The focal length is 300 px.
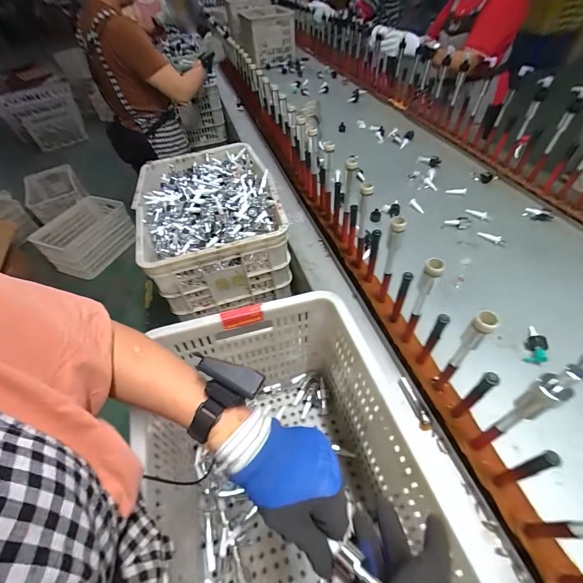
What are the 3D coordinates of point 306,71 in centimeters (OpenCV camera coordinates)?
(8.8, -132.4, 178.5)

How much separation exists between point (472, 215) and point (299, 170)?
543mm

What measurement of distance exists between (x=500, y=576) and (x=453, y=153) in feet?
3.858

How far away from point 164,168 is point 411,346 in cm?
87.9

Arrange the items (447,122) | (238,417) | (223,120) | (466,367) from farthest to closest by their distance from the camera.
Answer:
(223,120)
(447,122)
(466,367)
(238,417)

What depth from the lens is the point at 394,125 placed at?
48.24 inches

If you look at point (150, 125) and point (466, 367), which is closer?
point (466, 367)

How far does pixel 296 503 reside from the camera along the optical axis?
0.277 metres

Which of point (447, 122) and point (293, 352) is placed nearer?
point (293, 352)

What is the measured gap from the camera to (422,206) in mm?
896

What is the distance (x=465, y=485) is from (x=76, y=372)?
0.539 metres

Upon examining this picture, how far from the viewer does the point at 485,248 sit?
0.781 meters

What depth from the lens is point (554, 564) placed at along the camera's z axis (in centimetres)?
37.1

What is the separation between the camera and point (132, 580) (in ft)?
0.831

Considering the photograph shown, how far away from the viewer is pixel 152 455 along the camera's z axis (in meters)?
0.406

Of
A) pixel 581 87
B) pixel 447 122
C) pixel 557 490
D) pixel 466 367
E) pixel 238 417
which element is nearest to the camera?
pixel 238 417

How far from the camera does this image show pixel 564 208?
854 millimetres

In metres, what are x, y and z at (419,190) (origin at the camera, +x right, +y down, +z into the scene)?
(0.414, -0.326, 0.960)

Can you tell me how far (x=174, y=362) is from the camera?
0.344 meters

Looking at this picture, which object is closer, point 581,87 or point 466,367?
point 466,367

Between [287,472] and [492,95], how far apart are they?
1.823 metres

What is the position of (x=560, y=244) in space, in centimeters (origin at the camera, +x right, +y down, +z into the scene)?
(69.9, -12.2, 77.3)

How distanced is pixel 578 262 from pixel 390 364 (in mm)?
566
